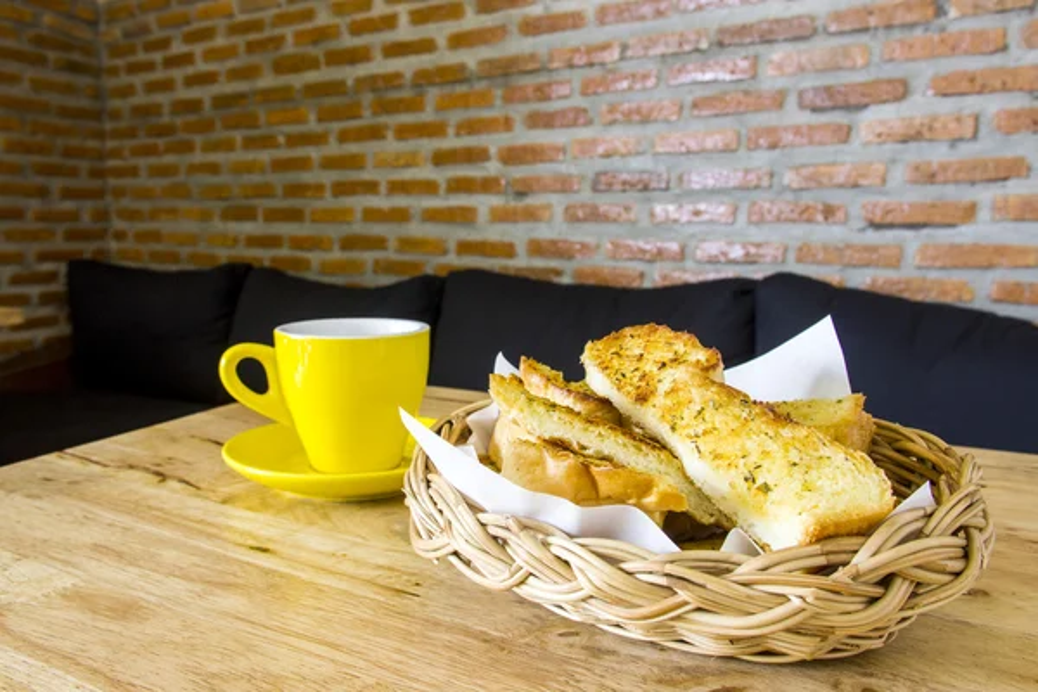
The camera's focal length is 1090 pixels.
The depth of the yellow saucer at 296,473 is 65.1cm.
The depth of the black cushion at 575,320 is 140.1cm.
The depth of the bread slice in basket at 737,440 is 51.4cm.
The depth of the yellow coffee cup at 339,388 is 64.0cm.
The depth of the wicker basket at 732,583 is 43.9cm.
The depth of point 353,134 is 181.8cm.
